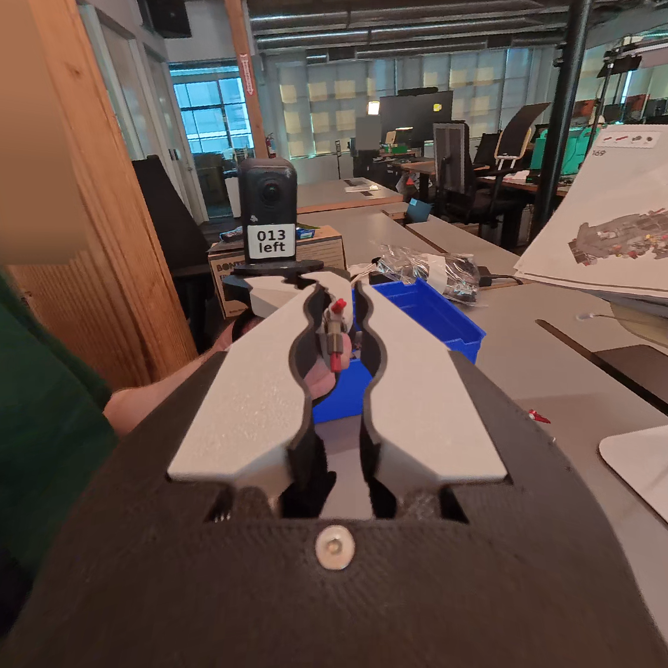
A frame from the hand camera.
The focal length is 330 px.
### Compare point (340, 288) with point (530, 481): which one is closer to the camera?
Point (530, 481).

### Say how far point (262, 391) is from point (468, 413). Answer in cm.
4.9cm.

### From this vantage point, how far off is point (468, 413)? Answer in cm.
7.6cm.

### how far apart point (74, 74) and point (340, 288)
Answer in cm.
59.2cm.

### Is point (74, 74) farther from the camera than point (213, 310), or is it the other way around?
Point (213, 310).

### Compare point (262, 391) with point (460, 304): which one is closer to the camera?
Point (262, 391).

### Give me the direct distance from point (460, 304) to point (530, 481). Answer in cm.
69.8cm.

